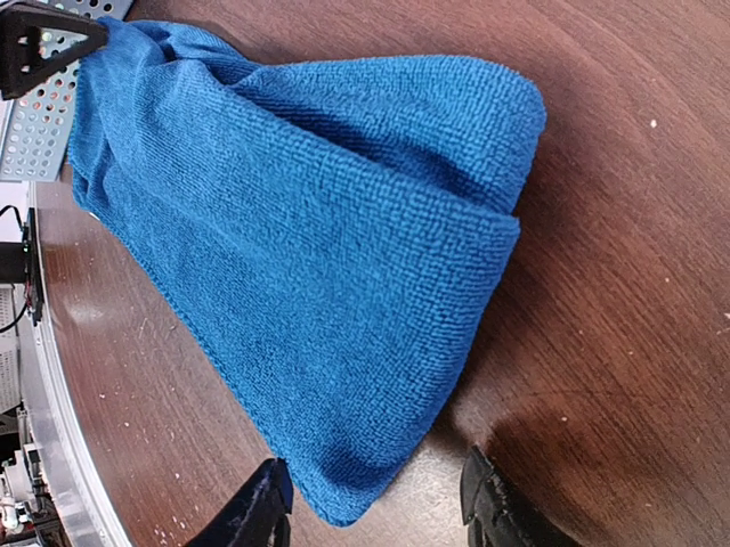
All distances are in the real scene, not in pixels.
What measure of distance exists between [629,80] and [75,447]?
0.549m

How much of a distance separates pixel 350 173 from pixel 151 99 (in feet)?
0.411

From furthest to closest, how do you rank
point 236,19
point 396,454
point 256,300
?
1. point 236,19
2. point 256,300
3. point 396,454

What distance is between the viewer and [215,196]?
0.420ft

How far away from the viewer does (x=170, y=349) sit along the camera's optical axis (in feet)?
0.596

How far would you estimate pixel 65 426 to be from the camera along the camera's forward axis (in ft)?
1.131

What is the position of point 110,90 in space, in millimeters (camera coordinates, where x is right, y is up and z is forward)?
(-164, 114, 187)

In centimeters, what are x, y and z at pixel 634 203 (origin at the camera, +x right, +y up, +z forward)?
(6.4, 1.6, 7.7)

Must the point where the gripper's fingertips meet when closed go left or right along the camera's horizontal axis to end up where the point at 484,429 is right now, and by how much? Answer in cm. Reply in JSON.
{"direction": "right", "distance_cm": 2.9}

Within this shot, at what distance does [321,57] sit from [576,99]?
3.62 inches

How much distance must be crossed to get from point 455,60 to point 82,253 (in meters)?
0.335

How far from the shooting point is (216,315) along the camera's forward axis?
0.144m

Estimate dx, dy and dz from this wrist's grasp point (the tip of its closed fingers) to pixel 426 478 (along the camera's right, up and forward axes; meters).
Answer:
(0.015, -0.009, 0.014)

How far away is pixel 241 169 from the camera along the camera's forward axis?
118 mm

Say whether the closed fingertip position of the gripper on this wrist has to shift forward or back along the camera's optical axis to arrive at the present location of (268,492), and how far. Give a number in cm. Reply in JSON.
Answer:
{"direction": "back", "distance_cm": 1.7}

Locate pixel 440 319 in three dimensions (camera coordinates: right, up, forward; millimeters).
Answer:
(16, -11, 87)

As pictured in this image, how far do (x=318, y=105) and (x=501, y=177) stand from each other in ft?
0.205

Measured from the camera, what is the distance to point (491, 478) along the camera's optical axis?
0.248ft

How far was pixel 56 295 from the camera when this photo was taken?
0.338 meters

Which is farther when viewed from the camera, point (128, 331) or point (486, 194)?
point (128, 331)

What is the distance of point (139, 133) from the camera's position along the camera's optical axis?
0.493ft

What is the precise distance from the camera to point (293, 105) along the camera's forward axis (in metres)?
0.117

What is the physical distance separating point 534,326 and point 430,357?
0.091 feet

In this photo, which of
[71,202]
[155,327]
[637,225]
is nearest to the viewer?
[637,225]

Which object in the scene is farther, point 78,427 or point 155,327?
point 78,427

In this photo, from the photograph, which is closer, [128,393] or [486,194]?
[486,194]

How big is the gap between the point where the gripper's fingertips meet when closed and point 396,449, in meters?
0.011
